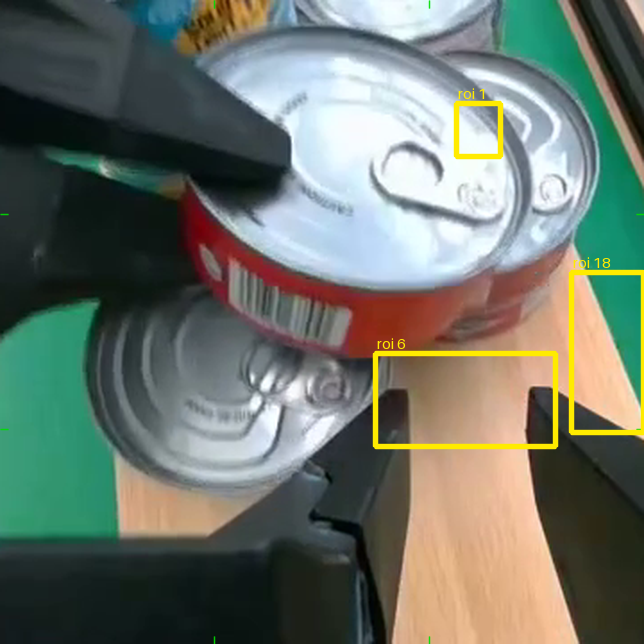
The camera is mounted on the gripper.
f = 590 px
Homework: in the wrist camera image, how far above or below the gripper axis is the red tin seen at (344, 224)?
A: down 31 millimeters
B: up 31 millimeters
B
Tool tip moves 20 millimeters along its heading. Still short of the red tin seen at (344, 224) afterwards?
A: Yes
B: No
A
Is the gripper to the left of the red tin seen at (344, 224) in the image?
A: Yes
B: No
B
